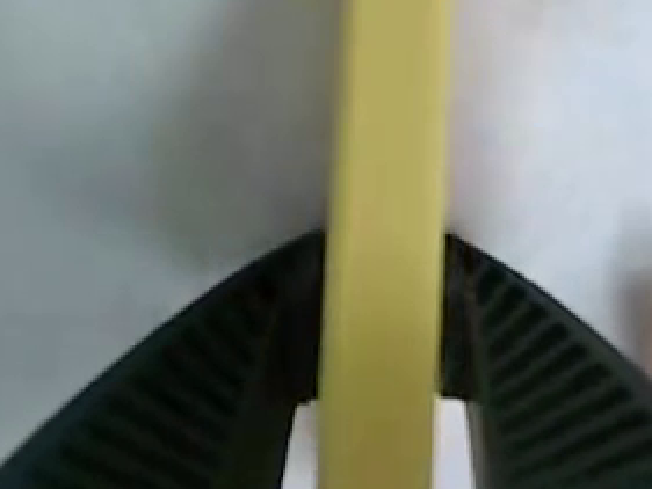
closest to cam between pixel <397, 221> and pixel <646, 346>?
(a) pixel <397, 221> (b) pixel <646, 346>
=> a
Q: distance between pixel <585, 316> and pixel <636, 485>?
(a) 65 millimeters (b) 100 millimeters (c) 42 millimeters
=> c
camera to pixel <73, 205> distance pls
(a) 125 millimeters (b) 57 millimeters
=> a
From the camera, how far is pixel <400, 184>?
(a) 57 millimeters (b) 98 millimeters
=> b
